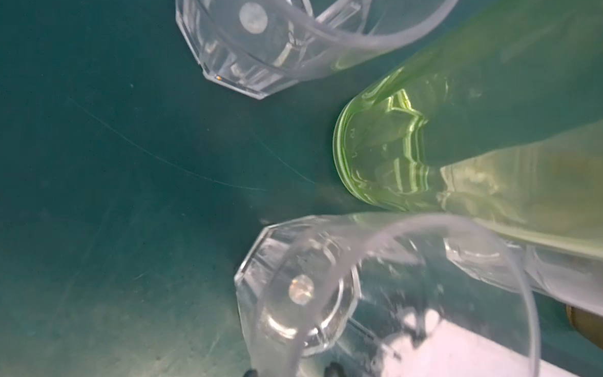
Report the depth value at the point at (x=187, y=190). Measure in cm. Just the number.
15.0
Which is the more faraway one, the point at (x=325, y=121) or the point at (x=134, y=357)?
point at (x=325, y=121)
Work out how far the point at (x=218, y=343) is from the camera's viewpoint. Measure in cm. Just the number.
15.8
